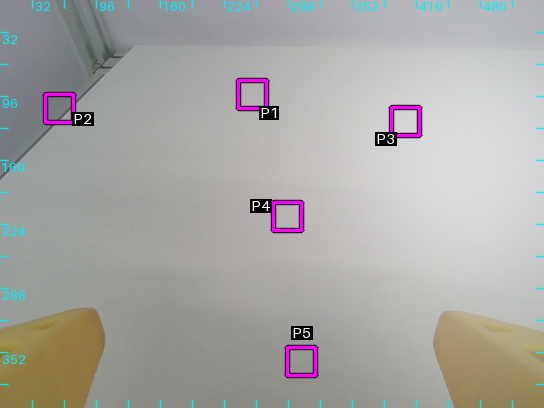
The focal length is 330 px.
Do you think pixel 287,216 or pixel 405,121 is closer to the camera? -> pixel 287,216
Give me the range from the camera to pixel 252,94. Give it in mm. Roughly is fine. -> 336
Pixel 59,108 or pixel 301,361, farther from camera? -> pixel 59,108
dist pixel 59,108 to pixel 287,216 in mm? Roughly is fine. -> 291
